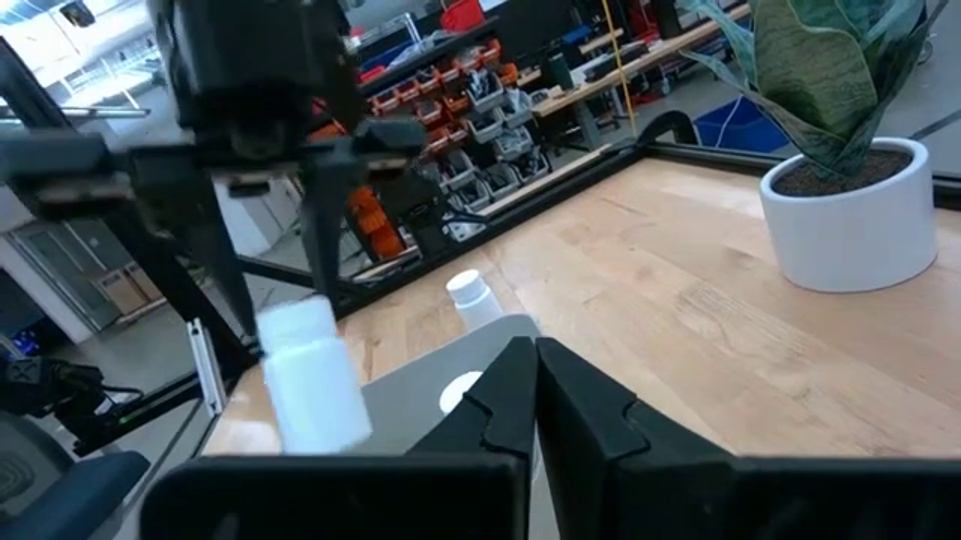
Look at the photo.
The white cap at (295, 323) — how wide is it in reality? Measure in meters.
0.018 m
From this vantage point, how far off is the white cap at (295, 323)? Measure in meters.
0.217 m
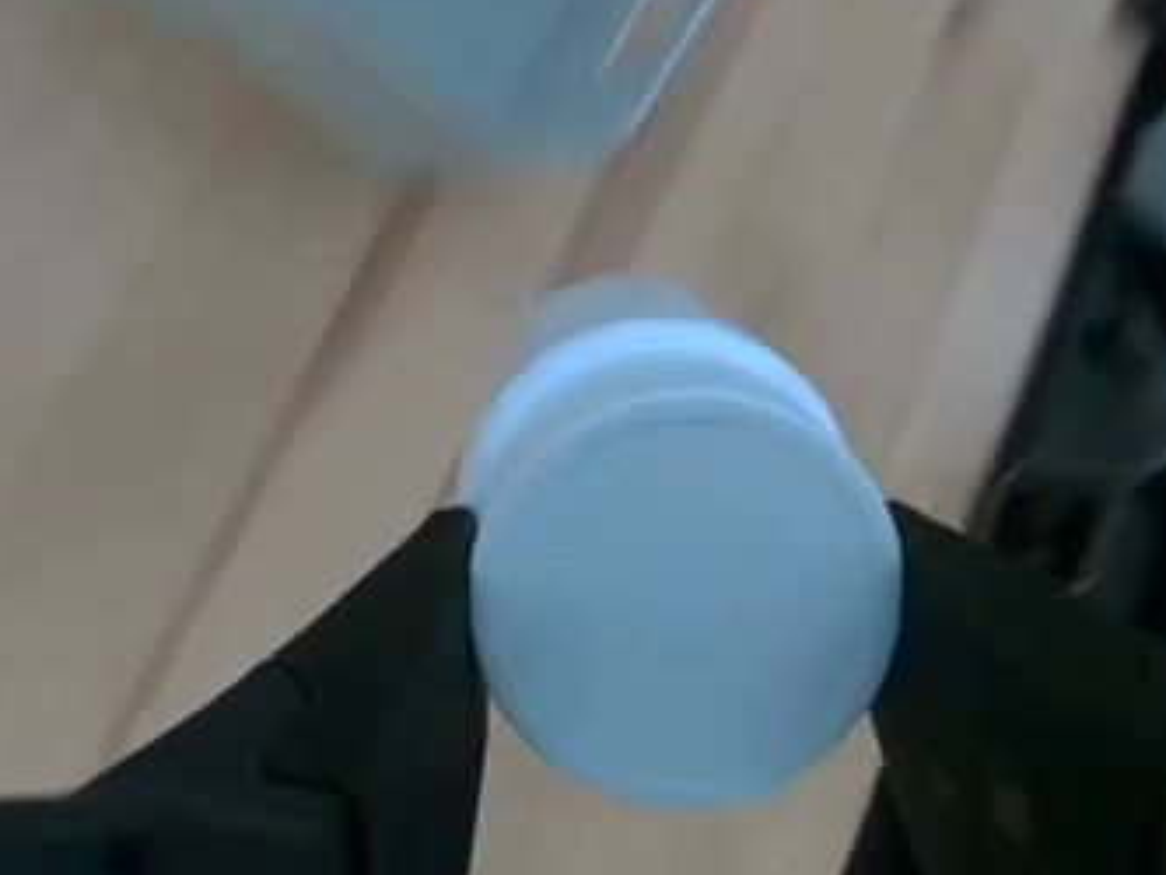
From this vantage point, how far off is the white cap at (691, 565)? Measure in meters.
0.091 m
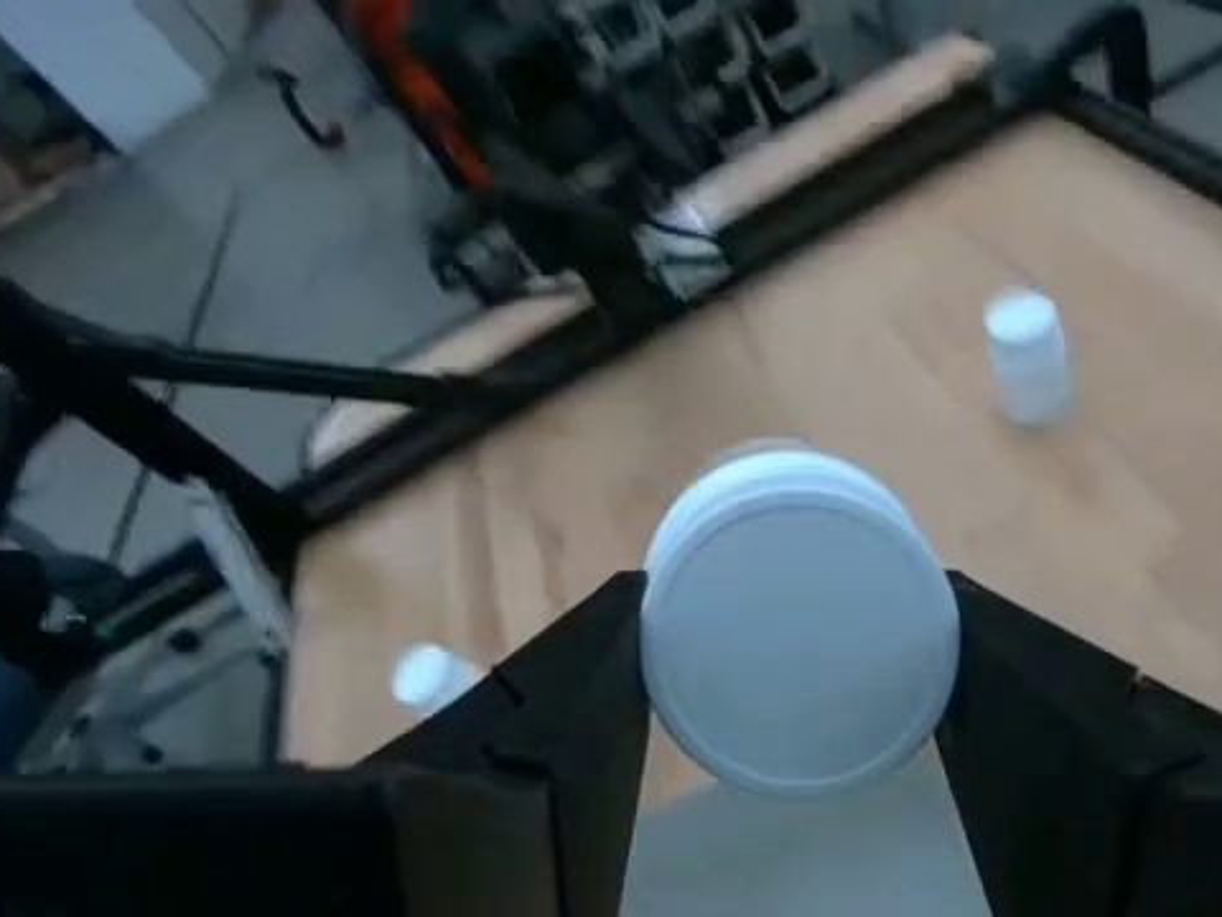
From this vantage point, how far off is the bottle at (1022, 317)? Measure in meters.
0.435 m
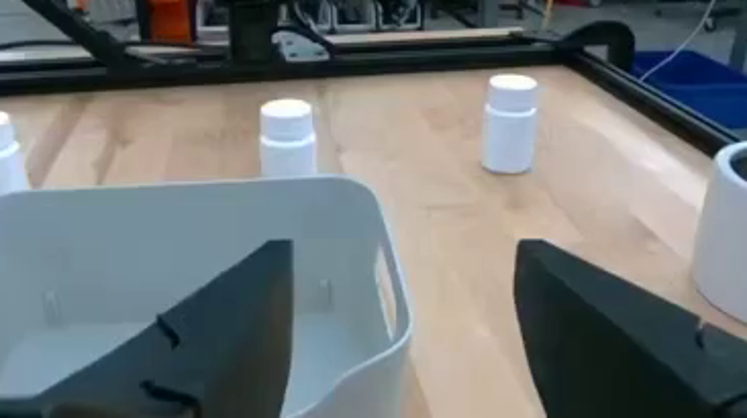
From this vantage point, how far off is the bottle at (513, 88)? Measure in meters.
0.495 m
